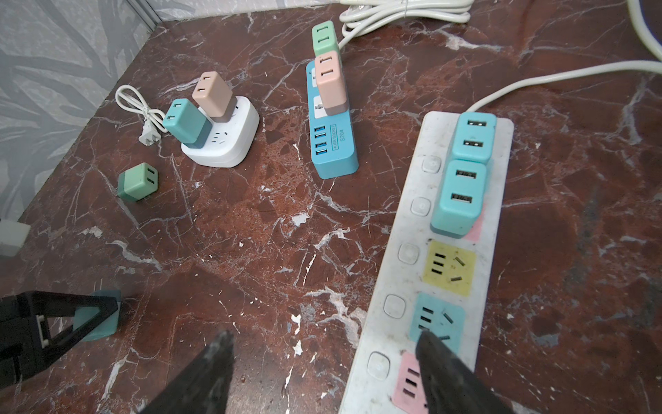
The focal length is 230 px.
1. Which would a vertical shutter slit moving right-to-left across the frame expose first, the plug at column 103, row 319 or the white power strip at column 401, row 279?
the white power strip
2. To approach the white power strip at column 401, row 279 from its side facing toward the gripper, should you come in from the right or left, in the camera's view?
left
